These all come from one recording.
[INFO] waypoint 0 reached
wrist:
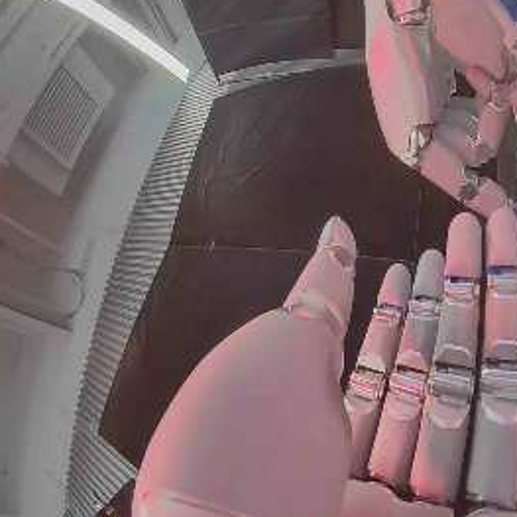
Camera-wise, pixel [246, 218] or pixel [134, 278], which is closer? Pixel [246, 218].
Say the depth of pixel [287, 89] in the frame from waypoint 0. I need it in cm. 116.3 cm.
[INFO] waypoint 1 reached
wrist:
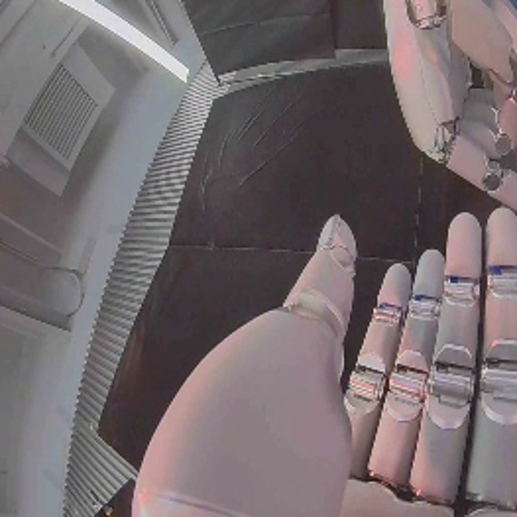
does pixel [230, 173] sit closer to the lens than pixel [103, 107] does Yes.
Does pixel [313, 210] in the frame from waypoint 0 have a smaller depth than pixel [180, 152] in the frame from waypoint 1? Yes.
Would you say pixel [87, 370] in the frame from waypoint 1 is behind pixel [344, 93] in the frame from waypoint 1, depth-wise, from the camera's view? Yes.
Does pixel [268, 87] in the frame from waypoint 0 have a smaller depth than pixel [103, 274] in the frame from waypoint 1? Yes.
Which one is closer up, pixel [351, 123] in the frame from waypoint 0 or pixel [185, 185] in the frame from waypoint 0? Pixel [351, 123] in the frame from waypoint 0.
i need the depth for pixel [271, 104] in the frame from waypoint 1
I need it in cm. 117.3 cm.
